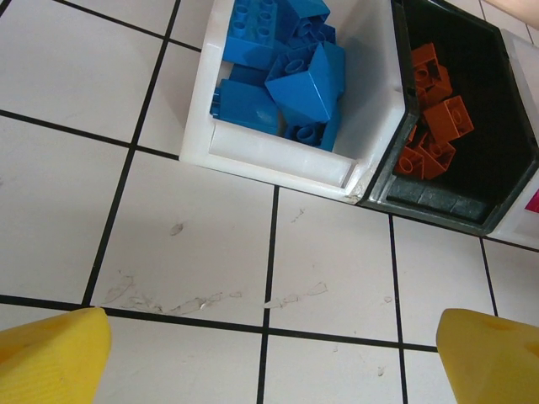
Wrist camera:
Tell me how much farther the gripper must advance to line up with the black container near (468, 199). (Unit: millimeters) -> 148
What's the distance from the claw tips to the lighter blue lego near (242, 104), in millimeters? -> 156
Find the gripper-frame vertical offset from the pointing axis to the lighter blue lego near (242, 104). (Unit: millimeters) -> up: 34
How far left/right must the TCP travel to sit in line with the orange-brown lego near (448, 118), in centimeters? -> right: 14.1
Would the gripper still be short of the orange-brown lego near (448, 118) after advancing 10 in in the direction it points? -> nope
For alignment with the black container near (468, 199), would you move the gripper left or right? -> right
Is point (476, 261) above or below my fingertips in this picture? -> above
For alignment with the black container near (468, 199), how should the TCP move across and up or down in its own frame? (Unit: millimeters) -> right: 143 and down: 32
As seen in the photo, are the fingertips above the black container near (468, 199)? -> nope
